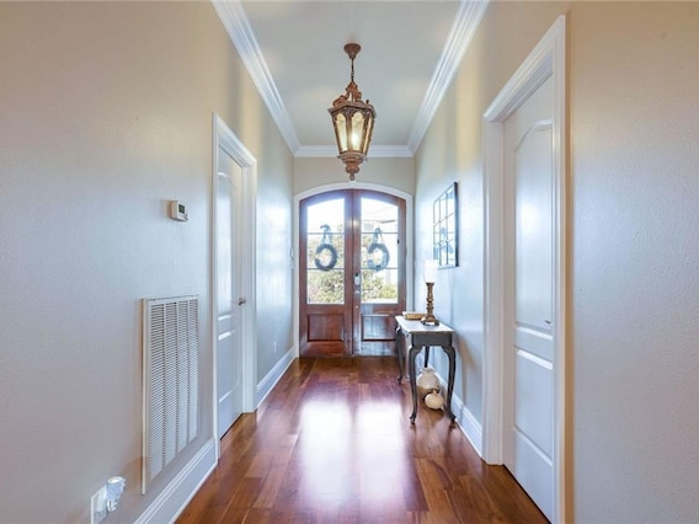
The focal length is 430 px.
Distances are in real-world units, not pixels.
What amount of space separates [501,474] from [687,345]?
5.54 ft

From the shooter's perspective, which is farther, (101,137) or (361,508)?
(361,508)

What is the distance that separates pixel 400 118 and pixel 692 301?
4.16 m

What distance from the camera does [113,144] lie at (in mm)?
1527

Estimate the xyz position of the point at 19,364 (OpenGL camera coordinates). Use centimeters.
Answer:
(-85, -26, -112)

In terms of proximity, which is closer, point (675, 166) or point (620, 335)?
point (675, 166)

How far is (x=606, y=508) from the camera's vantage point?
4.50ft

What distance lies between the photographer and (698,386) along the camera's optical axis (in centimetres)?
99

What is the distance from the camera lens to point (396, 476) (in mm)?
2378

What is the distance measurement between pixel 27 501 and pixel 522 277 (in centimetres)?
219

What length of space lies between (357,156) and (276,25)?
3.49 ft

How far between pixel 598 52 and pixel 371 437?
2552 mm

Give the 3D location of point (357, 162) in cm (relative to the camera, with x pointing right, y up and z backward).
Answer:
(6, 68, -296)

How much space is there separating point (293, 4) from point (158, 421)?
2512 mm

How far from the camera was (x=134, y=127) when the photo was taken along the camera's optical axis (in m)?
1.68

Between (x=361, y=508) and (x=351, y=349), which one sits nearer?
(x=361, y=508)

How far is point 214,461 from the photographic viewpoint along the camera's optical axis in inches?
99.1

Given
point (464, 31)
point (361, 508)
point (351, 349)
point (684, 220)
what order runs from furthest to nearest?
point (351, 349), point (464, 31), point (361, 508), point (684, 220)

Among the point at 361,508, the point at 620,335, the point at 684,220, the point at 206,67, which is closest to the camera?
the point at 684,220

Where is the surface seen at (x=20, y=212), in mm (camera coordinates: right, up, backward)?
(-848, 128, -1122)

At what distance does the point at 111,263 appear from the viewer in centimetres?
152

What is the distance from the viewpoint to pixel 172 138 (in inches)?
79.9

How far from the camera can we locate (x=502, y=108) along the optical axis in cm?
235
